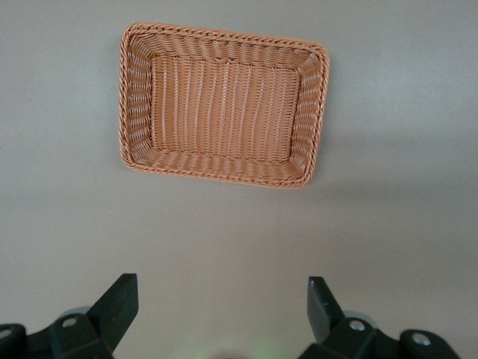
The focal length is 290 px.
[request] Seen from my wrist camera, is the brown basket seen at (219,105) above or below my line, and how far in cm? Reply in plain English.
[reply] The vertical component of the brown basket seen at (219,105)'s offset from the gripper axis, in the wrist image, is 17.4cm up.
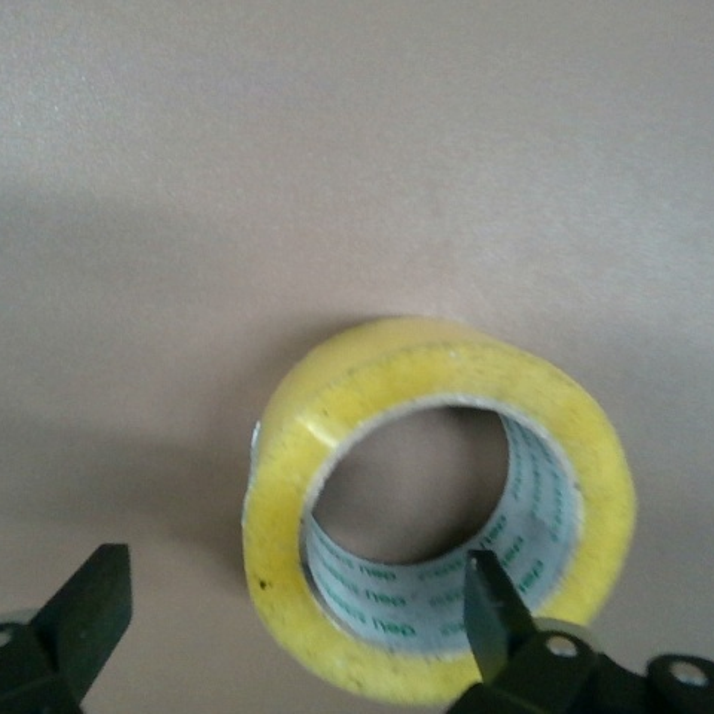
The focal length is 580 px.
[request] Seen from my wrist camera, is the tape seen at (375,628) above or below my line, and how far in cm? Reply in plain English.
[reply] The vertical component of the tape seen at (375,628)'s offset from the gripper axis, in the wrist image, is 1.6cm down.
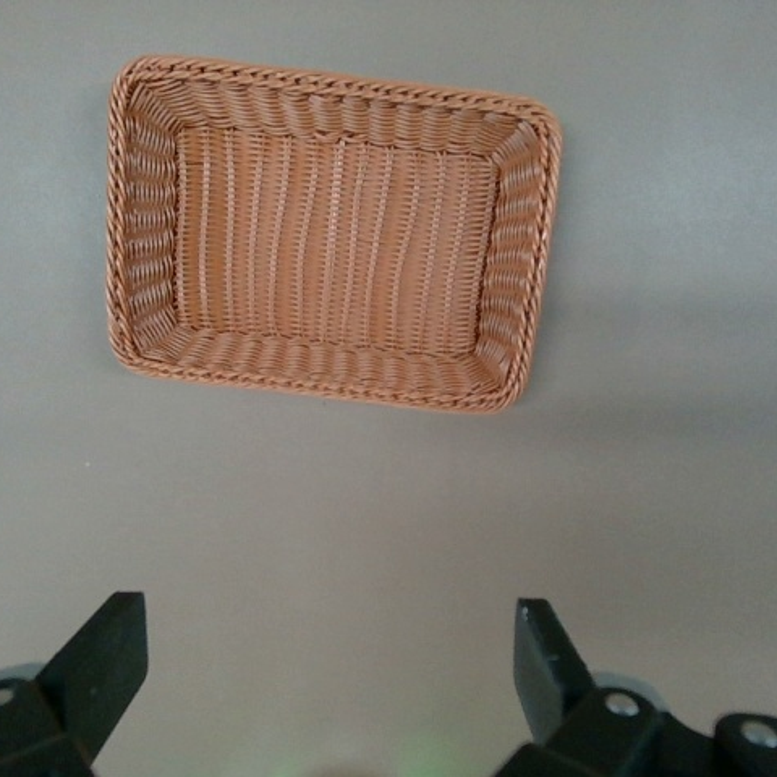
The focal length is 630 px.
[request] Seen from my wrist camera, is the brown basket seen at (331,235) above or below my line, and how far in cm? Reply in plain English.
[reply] The vertical component of the brown basket seen at (331,235)'s offset from the gripper axis, in the wrist image, is 16.7cm up.
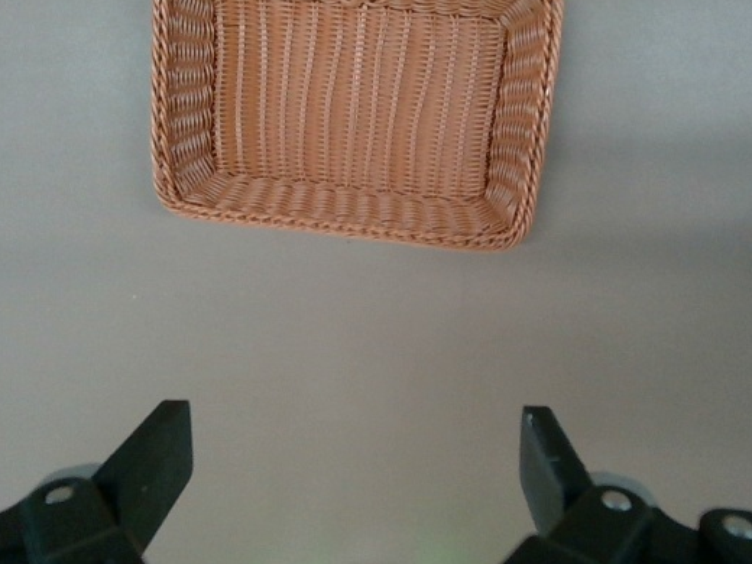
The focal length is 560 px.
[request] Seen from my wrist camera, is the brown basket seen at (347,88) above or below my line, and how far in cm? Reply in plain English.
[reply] The vertical component of the brown basket seen at (347,88)'s offset from the gripper axis, in the wrist image, is 15.9cm up.
